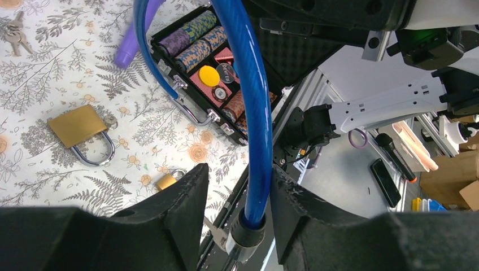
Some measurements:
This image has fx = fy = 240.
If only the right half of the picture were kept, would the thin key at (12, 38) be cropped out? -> yes
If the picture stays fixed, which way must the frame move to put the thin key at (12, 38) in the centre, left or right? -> left
